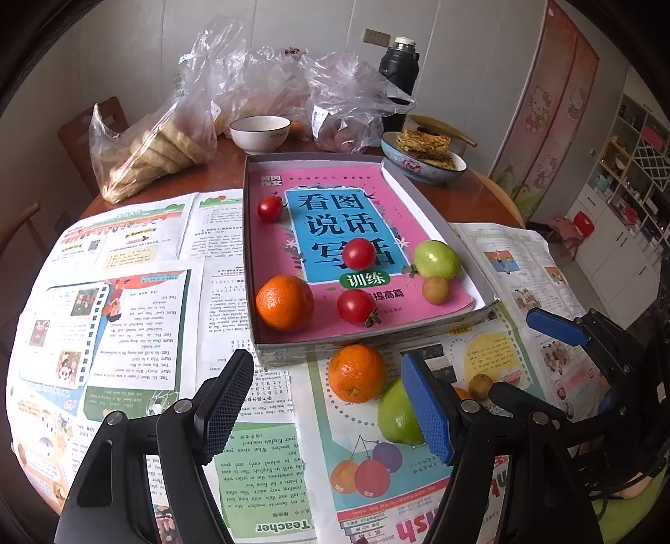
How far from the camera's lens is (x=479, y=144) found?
121.1 cm

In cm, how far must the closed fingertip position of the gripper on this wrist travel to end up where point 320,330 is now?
7.4

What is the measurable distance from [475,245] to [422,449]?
0.968 feet

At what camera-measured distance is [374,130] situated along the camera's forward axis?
44.1 centimetres

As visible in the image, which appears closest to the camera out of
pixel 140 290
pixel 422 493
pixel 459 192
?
pixel 422 493

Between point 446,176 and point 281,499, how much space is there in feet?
1.637

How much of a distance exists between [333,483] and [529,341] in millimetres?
264

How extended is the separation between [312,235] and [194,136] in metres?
0.293

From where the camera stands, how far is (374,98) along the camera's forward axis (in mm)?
377

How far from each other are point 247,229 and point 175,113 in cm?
29.3

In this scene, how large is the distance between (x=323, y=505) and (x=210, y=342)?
0.153 m

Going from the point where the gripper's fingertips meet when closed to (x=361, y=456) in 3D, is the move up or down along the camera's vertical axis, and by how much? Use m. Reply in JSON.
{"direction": "down", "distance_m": 0.085}

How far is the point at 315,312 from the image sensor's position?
0.706 ft

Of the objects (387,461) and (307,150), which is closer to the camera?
(387,461)

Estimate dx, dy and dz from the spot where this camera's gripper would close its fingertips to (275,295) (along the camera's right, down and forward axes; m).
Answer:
(-0.037, -0.028, 0.042)

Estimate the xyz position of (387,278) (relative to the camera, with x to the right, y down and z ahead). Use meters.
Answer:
(0.057, -0.008, 0.252)

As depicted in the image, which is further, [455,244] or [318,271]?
[455,244]

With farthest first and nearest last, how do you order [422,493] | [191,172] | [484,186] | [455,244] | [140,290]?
[484,186], [191,172], [455,244], [140,290], [422,493]

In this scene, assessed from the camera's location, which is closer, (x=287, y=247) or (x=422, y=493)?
(x=422, y=493)

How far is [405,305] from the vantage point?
23.1 centimetres

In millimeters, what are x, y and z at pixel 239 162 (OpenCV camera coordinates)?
(-159, -217, 398)

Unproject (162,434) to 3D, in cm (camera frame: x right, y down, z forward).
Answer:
(-5.0, 4.5, 5.6)

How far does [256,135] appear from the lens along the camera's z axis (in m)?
0.370

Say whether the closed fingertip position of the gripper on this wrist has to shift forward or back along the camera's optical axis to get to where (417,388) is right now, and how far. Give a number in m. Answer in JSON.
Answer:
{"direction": "back", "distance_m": 0.035}

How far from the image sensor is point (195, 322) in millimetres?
202

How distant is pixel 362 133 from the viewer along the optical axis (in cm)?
42.7

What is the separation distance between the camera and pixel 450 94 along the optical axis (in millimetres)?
954
